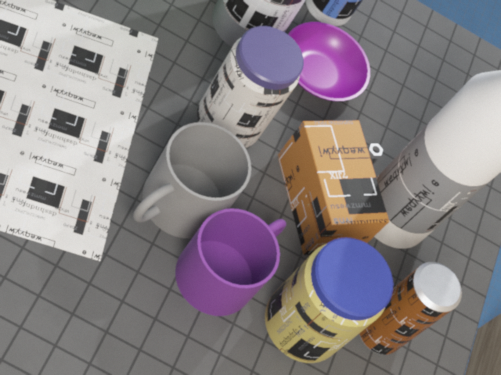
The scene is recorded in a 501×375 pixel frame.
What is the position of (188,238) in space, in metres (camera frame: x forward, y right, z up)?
(1.121, -0.066, -0.054)

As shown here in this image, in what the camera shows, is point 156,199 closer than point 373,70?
Yes

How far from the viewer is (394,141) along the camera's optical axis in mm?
1285

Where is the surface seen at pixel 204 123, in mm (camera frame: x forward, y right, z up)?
(1087, -47, 65)

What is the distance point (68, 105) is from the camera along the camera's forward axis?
3.757 ft

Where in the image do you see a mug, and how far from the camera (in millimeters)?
[231,258], 1124 millimeters

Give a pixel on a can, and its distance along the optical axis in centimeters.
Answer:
(413, 308), 104.3 centimeters

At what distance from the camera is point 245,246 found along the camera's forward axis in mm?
1116

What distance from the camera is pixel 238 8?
1.216 metres

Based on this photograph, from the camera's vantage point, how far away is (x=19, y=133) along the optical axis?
1108mm

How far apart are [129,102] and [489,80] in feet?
1.295

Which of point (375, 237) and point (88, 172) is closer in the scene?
point (88, 172)

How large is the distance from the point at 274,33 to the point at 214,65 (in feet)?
0.487

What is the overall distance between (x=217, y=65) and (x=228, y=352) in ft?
1.160

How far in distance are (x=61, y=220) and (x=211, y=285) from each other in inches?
6.72

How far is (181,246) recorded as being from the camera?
111.4 centimetres

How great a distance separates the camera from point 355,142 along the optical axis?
1.161 m

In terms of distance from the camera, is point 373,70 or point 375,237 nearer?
point 375,237

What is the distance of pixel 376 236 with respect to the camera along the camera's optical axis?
1205 mm
